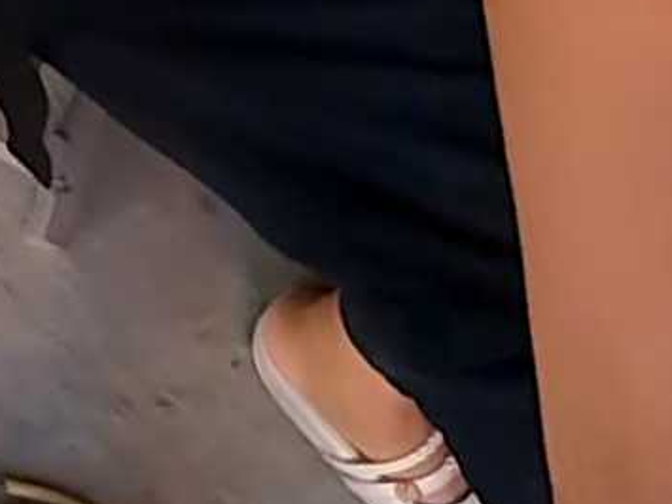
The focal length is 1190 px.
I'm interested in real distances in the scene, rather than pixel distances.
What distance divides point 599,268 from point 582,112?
1.43 inches

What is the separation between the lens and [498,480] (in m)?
0.561

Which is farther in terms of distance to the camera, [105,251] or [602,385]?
[105,251]

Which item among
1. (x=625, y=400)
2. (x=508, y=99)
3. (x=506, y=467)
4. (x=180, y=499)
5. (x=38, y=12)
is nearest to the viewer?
(x=625, y=400)

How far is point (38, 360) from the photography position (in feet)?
2.572

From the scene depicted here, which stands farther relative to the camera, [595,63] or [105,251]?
[105,251]

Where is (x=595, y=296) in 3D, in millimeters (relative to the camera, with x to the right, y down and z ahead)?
(58, 10, 288)

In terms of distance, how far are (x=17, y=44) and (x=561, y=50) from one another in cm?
25.5

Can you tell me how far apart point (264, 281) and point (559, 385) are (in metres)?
0.533

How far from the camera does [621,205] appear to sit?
0.935 ft

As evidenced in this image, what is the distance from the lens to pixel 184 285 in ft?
2.667

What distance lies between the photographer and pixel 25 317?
2.595ft

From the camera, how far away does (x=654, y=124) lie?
11.12 inches

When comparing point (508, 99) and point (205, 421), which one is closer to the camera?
point (508, 99)

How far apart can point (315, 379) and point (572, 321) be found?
0.443m

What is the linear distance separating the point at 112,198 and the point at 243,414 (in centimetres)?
17.4

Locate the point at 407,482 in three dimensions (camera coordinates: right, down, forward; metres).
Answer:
(0.041, 0.138, 0.732)

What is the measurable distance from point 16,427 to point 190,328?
0.134m

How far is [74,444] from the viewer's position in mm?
771

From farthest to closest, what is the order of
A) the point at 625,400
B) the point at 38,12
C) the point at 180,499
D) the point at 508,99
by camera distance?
the point at 180,499
the point at 38,12
the point at 508,99
the point at 625,400

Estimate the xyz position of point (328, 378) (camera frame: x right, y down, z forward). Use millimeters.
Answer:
(-5, 75, 718)

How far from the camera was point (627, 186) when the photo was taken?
0.284 metres

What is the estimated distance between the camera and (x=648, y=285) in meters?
0.282
